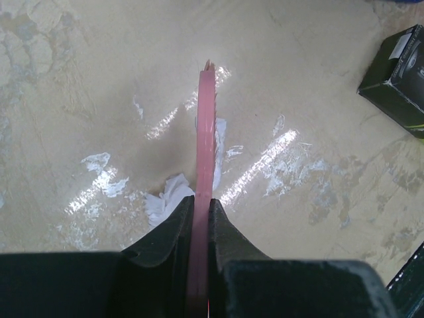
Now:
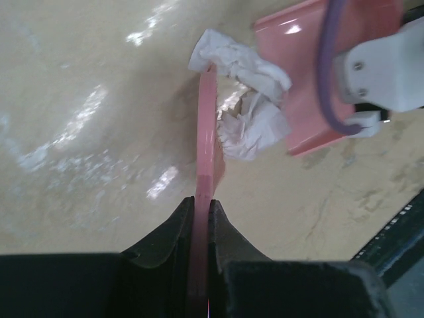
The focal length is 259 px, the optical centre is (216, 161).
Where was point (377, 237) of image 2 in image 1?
hidden
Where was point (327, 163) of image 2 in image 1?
[328, 222]
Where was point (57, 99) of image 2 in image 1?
[144, 148]
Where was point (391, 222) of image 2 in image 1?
[388, 288]
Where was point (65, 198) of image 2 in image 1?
[128, 223]
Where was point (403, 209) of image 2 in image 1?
[397, 276]
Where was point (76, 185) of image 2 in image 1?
[138, 213]
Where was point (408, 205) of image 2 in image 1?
[401, 273]
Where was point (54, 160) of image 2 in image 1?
[129, 191]
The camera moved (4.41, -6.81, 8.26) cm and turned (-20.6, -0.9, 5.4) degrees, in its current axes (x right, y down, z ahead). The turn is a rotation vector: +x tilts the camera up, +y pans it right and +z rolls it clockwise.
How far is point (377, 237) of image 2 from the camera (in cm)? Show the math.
In image 1: hidden, so can't triangulate
Depth by eye ≈ 38.3 cm
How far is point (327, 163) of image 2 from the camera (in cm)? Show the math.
In image 1: (328, 222)
Lens distortion: small
With the camera's turn undone = (328, 222) rotated by (20.6, 0.9, -5.4) degrees = (332, 117)
Shift in y = 117 - 163 = -46 px
Pixels from centre = 117 - 161 = -44 px
Depth = (focal length · move down - pixels from centre · move ahead) / shift = (259 · (-6.81) - (-44) · 8.26) / (-46) = (-1763.79 - (-363.44)) / (-46) = -1400.35 / (-46) = 30.4 cm
